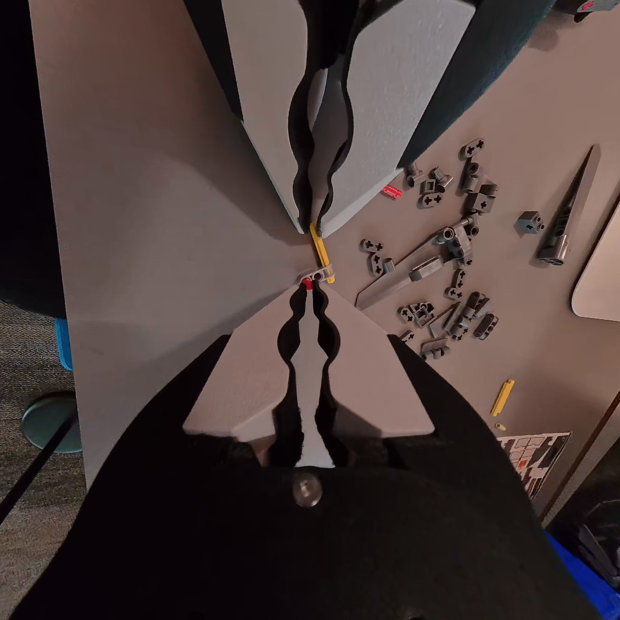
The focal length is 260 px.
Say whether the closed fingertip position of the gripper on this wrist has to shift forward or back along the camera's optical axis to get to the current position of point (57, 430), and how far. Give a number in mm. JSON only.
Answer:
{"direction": "forward", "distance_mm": 717}

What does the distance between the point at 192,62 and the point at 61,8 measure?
0.152 feet

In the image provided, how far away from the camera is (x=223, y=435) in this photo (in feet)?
0.206

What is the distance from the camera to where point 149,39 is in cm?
10.9

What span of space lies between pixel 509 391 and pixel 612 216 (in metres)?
0.178

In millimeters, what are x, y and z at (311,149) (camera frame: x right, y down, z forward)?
(0, -70, 113)

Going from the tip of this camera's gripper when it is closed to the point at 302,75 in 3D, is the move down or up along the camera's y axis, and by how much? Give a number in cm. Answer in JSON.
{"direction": "up", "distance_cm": 5.6}

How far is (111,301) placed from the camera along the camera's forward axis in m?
0.140

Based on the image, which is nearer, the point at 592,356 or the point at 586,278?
the point at 586,278

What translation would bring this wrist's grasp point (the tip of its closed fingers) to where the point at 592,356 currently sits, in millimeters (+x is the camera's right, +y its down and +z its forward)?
(320, 67, 142)

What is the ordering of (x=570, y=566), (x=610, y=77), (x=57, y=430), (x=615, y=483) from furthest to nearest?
1. (x=57, y=430)
2. (x=615, y=483)
3. (x=570, y=566)
4. (x=610, y=77)

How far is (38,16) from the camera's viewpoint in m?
0.099

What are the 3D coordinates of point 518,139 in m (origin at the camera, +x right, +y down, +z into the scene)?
(0.139, -0.114, 0.174)

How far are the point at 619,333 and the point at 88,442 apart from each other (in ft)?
1.667

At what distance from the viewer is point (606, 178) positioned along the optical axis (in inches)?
8.17

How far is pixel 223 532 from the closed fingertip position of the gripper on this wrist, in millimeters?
122

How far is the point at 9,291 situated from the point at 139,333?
260 millimetres

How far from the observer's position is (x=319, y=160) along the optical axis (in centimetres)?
14.4

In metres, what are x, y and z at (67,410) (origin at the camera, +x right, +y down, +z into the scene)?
(-0.799, 0.331, 0.858)

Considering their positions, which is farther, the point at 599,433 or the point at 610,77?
the point at 599,433

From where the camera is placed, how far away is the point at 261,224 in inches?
5.80

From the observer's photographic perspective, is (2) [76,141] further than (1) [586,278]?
No

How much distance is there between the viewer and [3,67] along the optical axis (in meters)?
0.108

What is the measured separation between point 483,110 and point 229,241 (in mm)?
174

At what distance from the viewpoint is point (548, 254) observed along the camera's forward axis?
206 mm

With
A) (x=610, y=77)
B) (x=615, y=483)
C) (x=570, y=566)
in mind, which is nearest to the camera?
(x=610, y=77)

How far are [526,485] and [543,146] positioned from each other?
423mm
